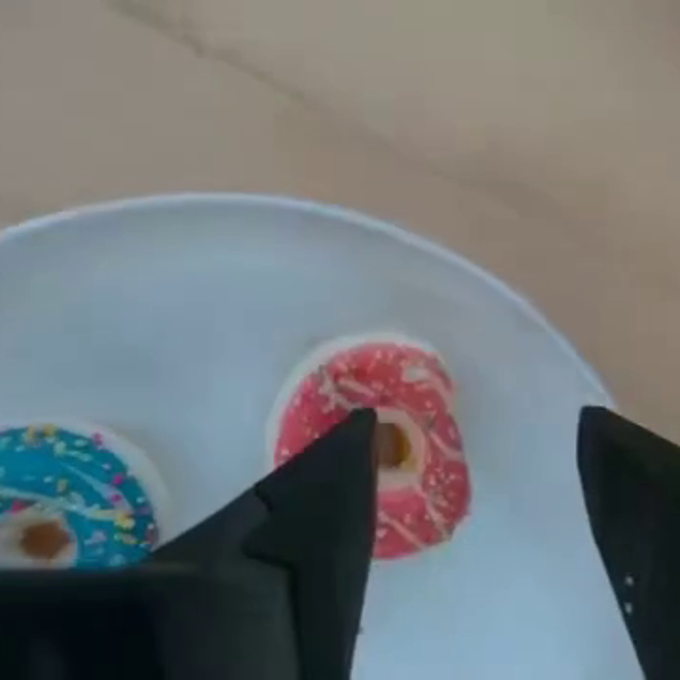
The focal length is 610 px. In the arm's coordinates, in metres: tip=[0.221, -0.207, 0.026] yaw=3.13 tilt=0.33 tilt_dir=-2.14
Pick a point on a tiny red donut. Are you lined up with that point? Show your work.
Tiny red donut: at (376, 371)
Going straight down, the gripper lands at: (456, 417)
Offset right in the picture ≈ -0.017 m
Offset up in the picture ≈ 0.011 m
Picture right, in the arm's axes = (cos(yaw), sin(yaw)) = (cos(3.13), sin(3.13)) = (-1.000, 0.012)
Picture up, in the arm's axes = (-sin(yaw), cos(yaw)) = (-0.012, -1.000)
Move = offset right × picture right + offset up × picture up = -0.017 × (-1.000, 0.012) + 0.011 × (-0.012, -1.000) = (0.017, -0.011) m
Goal = tip + move = (0.221, -0.207) + (0.017, -0.011) = (0.238, -0.218) m
Distance to move = √(0.017² + (-0.011)²) = 0.02025 m
Lined up (within 0.02 m)? 0.02025 ≥ 0.02, so no
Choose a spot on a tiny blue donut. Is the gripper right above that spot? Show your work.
Tiny blue donut: at (40, 499)
Going straight down, the gripper lands at: (456, 417)
Offset right in the picture ≈ -0.081 m
Offset up in the picture ≈ -0.012 m
Picture right, in the arm's axes = (cos(yaw), sin(yaw)) = (cos(3.13), sin(3.13)) = (-1.000, 0.012)
Picture up, in the arm's axes = (-sin(yaw), cos(yaw)) = (-0.012, -1.000)
Move = offset right × picture right + offset up × picture up = -0.081 × (-1.000, 0.012) + (-0.012) × (-0.012, -1.000) = (0.081, 0.011) m
Goal = tip + move = (0.221, -0.207) + (0.081, 0.011) = (0.302, -0.196) m
Distance to move = √(0.081² + 0.011²) = 0.082 m
Lined up (within 0.02 m)? 0.082 ≥ 0.02, so no
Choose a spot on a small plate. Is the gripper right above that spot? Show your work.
Small plate: at (129, 314)
Going straight down, the gripper lands at: (456, 417)
Offset right in the picture ≈ -0.065 m
Offset up in the picture ≈ 0.022 m
Picture right, in the arm's axes = (cos(yaw), sin(yaw)) = (cos(3.13), sin(3.13)) = (-1.000, 0.012)
Picture up, in the arm's axes = (-sin(yaw), cos(yaw)) = (-0.012, -1.000)
Move = offset right × picture right + offset up × picture up = -0.065 × (-1.000, 0.012) + 0.022 × (-0.012, -1.000) = (0.065, -0.023) m
Goal = tip + move = (0.221, -0.207) + (0.065, -0.023) = (0.286, -0.230) m
Distance to move = √(0.065² + (-0.023)²) = 0.069 m
Lined up (within 0.02 m)? 0.069 ≥ 0.02, so no
